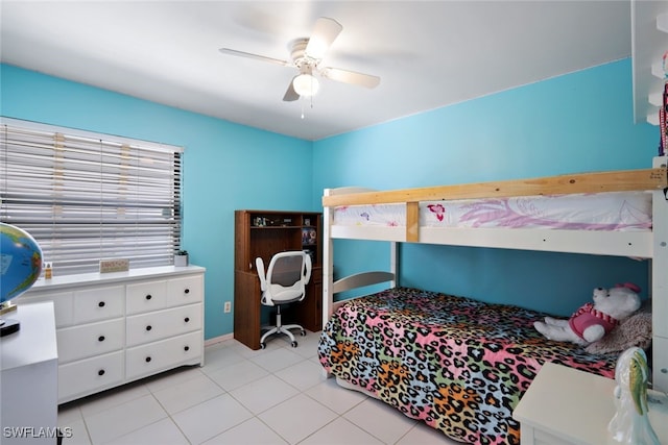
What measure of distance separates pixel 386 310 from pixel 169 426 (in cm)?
159

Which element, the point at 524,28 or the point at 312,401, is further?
the point at 312,401

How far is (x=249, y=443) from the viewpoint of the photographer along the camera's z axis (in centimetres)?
171

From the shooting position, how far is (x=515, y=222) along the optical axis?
1.55m

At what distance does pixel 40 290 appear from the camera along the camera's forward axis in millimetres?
1899

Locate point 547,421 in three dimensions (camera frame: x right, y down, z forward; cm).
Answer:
(69, 64, 96)

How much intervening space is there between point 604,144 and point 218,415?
316cm

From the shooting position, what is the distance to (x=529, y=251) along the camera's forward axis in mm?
2344

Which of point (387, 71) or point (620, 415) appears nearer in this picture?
point (620, 415)

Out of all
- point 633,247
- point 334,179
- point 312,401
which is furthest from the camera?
point 334,179

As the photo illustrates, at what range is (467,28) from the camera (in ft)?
5.50

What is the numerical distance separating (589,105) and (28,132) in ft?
13.3

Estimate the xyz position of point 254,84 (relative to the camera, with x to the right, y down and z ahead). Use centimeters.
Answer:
(-63, -109, 237)

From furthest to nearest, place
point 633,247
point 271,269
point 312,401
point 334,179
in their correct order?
point 334,179
point 271,269
point 312,401
point 633,247

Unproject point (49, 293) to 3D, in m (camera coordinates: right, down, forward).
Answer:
(-1.84, 0.46, 1.93)

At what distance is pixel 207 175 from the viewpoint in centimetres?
307

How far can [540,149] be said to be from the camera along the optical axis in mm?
2301

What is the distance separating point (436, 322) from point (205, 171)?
8.40ft

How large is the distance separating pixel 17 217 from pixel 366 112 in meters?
2.95

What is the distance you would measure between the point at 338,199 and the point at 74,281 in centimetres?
192

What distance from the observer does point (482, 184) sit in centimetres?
159

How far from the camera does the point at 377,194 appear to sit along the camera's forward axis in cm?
208

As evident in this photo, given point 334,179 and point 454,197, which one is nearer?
point 454,197
